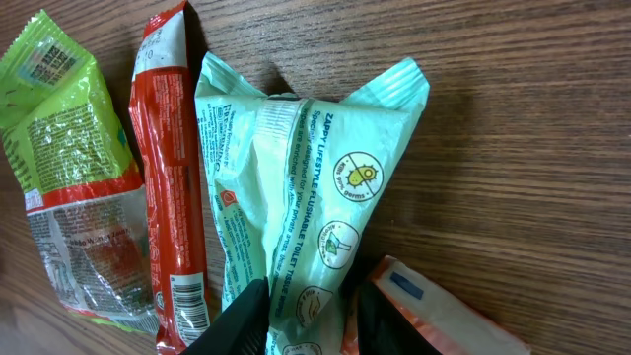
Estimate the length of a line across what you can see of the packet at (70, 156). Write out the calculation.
Actual size ≈ 16.1 cm
Opposite edges: (28, 24), (126, 329)
Size in the image = √((126 - 28)² + (329 - 24)²) = 320 px
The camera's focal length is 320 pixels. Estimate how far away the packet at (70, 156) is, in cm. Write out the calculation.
Depth = focal length × actual size / size in the image = 320 × 16.1 / 320 = 16.1 cm
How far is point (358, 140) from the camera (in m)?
0.077
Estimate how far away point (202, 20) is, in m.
0.134
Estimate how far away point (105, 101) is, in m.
0.155
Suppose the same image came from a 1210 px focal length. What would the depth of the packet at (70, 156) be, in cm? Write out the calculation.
Depth = focal length × actual size / size in the image = 1210 × 16.1 / 320 = 60.9 cm
